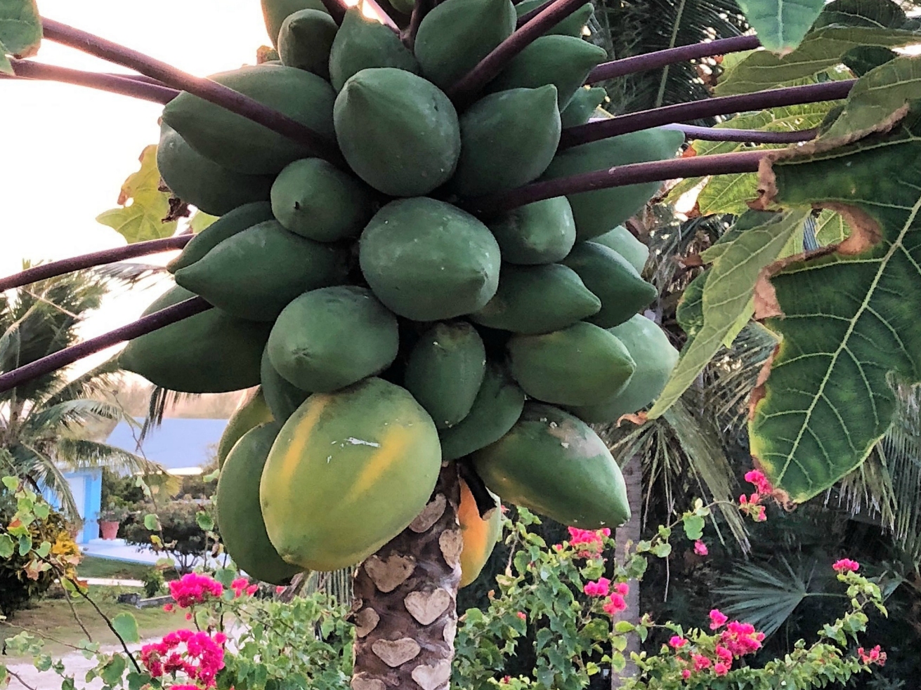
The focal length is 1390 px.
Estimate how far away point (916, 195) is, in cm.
123.2
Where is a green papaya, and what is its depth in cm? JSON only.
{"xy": [349, 474], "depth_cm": 127.9}
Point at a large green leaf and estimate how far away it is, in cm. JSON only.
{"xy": [877, 280], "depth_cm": 123.4}
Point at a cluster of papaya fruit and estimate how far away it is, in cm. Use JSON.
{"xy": [408, 284], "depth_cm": 128.8}
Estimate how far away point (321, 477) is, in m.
1.283
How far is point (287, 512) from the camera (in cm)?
129.1
